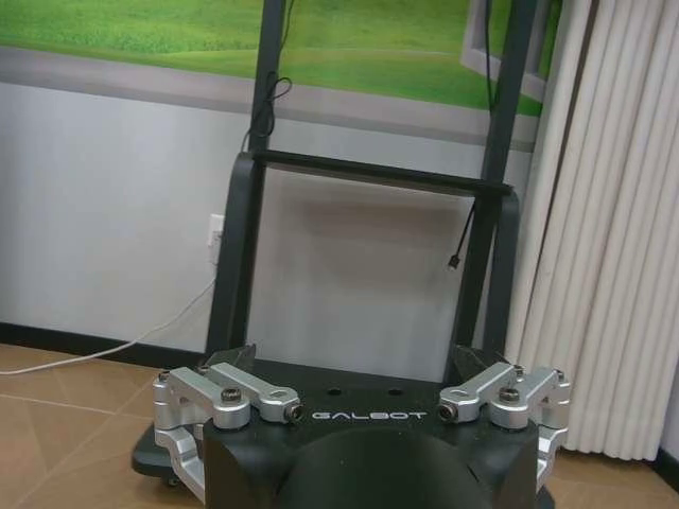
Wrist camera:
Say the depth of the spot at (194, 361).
110.1 cm
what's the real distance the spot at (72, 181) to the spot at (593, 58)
124.0 cm
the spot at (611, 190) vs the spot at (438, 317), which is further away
the spot at (438, 317)
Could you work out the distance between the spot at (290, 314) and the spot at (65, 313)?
61.2 cm
